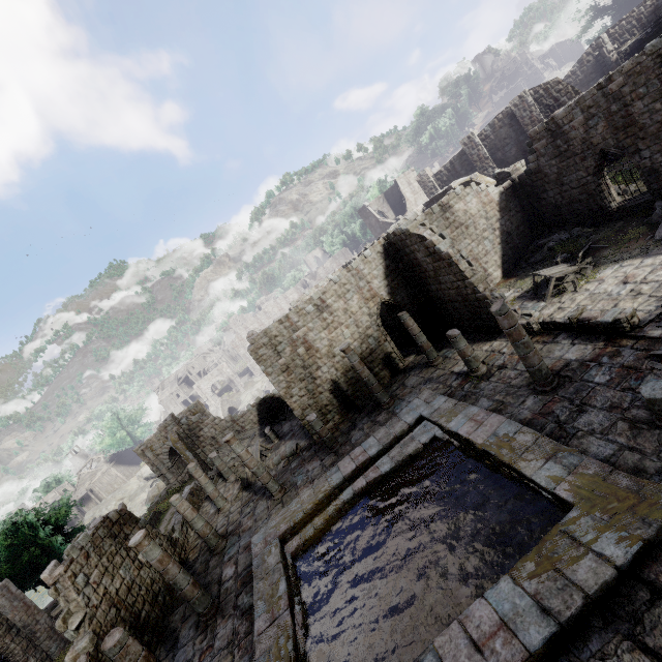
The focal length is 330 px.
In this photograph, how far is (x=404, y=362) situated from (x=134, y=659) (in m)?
16.5

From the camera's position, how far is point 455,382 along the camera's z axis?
14.9 m

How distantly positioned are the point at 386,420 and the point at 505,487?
714cm

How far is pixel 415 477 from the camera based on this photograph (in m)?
11.8

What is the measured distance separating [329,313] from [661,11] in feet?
115

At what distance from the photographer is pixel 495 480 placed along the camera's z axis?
952 centimetres

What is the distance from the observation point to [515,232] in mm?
21797

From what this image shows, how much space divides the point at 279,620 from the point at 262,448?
48.7ft

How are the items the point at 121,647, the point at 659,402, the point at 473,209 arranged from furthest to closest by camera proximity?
the point at 473,209 → the point at 121,647 → the point at 659,402

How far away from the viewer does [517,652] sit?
558cm

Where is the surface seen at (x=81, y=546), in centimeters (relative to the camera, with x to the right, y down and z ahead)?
(-935, 807, 1239)

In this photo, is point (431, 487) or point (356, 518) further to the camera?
point (356, 518)

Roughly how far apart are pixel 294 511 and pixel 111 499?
2568 inches

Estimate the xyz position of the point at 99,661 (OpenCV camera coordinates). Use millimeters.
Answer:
(-7170, 10250, 10266)

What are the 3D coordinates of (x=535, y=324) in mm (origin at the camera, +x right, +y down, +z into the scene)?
(8573, -282, 13891)

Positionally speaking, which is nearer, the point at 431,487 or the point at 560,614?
the point at 560,614

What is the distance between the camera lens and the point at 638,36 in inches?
966

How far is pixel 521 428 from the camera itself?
31.9 feet

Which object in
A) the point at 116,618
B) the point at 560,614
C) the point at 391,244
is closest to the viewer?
the point at 560,614

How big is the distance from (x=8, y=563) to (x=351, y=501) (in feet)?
98.5

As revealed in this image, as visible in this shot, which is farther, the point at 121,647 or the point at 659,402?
the point at 121,647

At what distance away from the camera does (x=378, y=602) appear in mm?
8703

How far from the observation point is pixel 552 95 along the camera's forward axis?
79.9 feet
